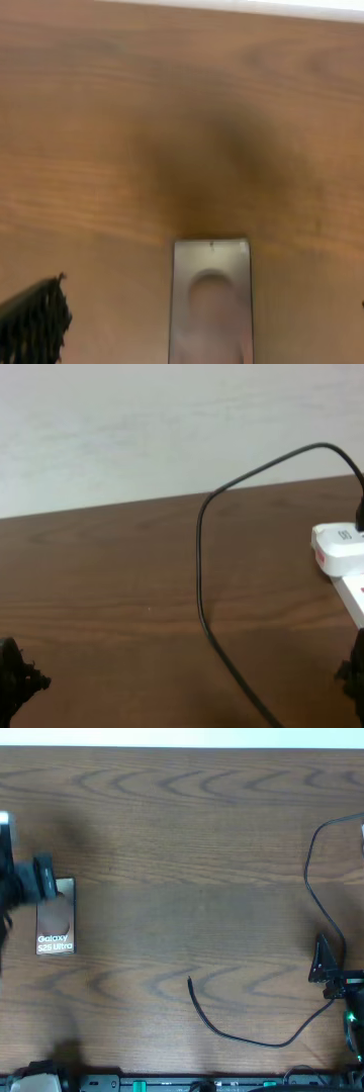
[request] How far is the phone at (x=211, y=302) beyond where the jaws currently end, along the gripper axis in millimetres?
[reply] 161
[request] Tell me whether the phone at (x=211, y=302) is left or right of the end effector.
[reply] left
[request] If I want the jaws centered on the phone at (x=211, y=302) vertically in the wrist view, how far up or down do I go in millimetres? Positive means down.
[reply] 169
